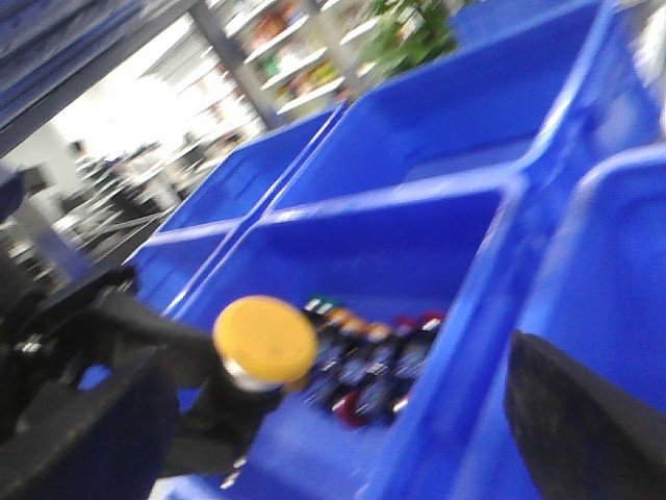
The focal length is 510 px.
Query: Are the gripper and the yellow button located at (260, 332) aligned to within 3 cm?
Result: nope
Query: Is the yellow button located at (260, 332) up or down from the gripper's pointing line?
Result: down
